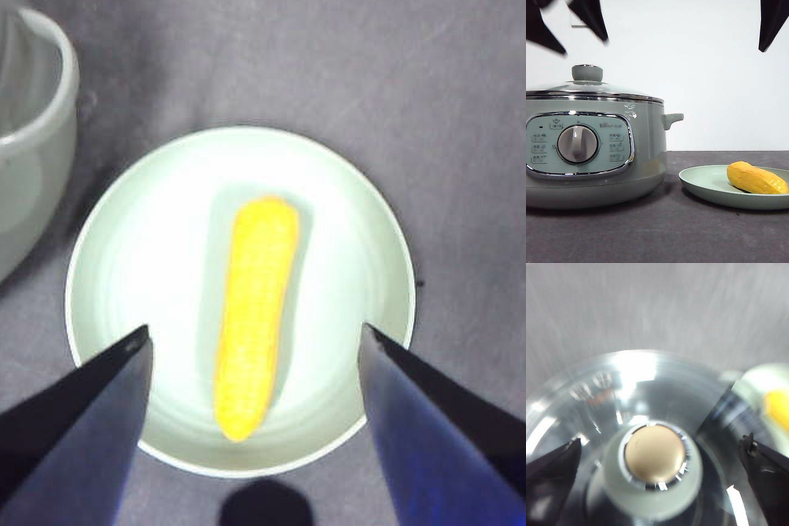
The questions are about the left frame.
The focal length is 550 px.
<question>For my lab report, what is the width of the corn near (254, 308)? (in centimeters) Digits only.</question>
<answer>3.4</answer>
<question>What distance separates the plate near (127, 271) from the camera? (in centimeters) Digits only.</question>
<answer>33.9</answer>
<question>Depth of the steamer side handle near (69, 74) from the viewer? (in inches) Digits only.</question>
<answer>9.6</answer>
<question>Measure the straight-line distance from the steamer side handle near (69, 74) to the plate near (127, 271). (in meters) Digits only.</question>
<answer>0.134</answer>
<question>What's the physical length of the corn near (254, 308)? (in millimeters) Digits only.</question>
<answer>136</answer>
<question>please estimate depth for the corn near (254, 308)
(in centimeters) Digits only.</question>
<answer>29.9</answer>
